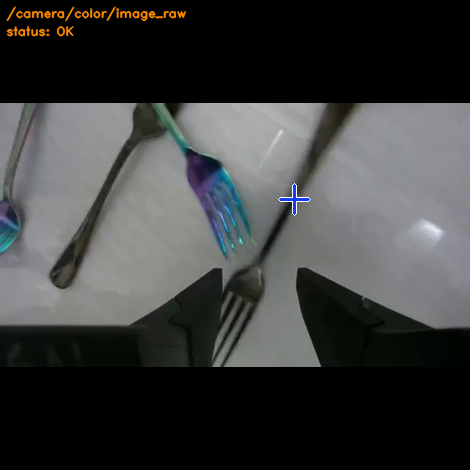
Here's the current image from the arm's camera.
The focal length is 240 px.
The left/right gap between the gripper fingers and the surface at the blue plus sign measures 2.3 centimetres to the right.
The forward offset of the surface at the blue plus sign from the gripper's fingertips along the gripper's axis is 4.1 centimetres.
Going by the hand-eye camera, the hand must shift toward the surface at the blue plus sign up.
